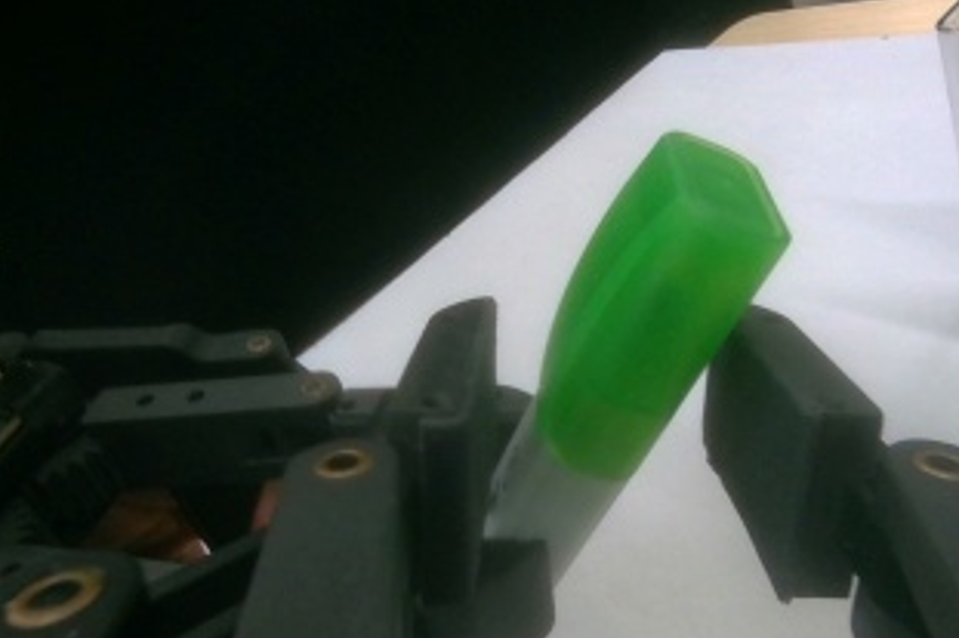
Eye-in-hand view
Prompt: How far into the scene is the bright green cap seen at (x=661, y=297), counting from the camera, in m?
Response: ~0.073 m

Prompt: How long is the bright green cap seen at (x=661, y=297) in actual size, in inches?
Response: ~1.7 in

